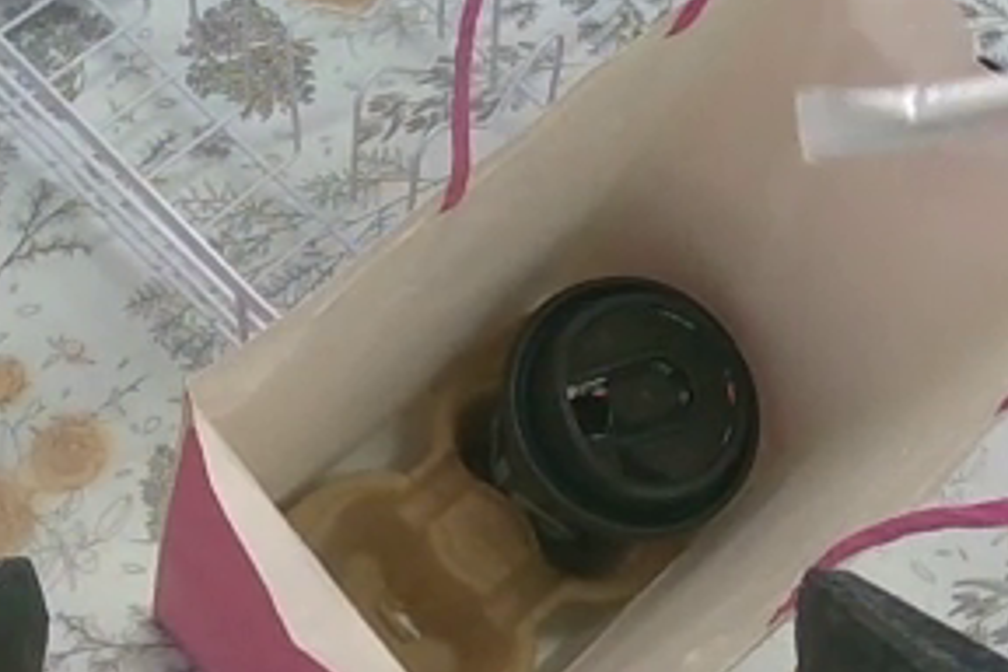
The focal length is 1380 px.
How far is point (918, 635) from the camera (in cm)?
12.0
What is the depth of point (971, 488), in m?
0.593
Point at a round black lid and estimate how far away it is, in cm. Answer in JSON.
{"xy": [631, 393], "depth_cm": 44.7}
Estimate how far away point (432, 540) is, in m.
0.498
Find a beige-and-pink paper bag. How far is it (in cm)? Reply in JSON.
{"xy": [894, 288], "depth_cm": 40.6}
